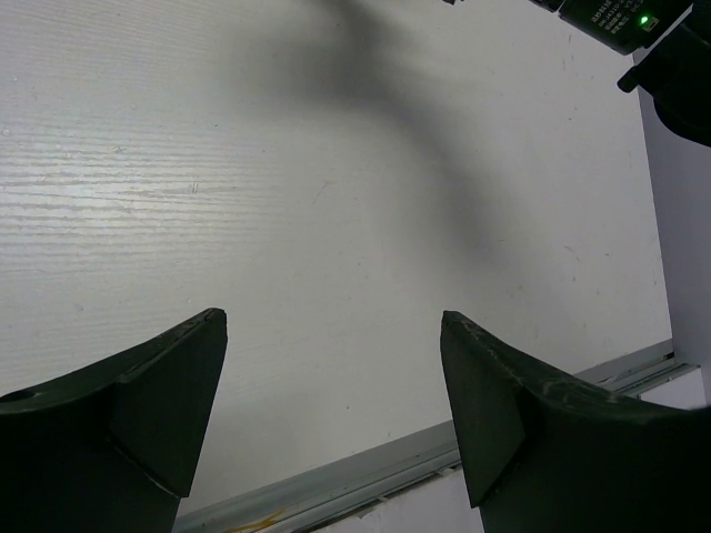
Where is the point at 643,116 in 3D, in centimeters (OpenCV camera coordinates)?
(44.6, -23.3, 64.9)

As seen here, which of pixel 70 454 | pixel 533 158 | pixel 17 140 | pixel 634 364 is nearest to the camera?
pixel 70 454

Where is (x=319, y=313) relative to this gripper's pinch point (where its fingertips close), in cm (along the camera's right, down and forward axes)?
(-1.5, 1.5, 17.4)

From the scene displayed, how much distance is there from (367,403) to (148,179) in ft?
0.73

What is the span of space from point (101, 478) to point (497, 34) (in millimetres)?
525

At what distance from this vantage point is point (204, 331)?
0.13 m

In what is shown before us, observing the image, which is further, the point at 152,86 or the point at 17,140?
the point at 152,86

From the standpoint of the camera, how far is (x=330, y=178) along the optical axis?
1.110ft

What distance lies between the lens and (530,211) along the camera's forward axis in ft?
1.54

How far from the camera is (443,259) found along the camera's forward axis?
0.39 meters

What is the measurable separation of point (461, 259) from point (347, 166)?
14.2 centimetres

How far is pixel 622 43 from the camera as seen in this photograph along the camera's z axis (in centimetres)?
24.7

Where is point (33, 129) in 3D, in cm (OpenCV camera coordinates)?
(-17.4, -7.8, 23.9)

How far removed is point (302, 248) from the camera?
321 mm

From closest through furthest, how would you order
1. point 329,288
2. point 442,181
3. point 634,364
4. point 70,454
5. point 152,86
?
1. point 70,454
2. point 152,86
3. point 329,288
4. point 442,181
5. point 634,364

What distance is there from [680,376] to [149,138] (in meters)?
0.73

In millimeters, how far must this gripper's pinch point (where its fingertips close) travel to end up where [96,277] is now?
172

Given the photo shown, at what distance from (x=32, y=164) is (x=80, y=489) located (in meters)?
0.23

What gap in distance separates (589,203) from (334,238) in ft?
1.21

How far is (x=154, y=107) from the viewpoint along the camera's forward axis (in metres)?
0.27

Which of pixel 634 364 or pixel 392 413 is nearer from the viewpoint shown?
pixel 392 413

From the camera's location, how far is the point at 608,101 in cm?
58.3

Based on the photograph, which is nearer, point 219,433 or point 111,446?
point 111,446

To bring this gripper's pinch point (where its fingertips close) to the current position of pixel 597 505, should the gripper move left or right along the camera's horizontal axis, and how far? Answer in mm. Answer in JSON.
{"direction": "right", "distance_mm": 40}

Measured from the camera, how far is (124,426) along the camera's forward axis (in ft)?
0.27

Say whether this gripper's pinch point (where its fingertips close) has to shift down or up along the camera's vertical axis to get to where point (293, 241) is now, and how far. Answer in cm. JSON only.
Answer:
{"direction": "up", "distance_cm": 3.8}

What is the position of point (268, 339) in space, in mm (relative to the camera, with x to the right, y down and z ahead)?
(-54, 47, 301)
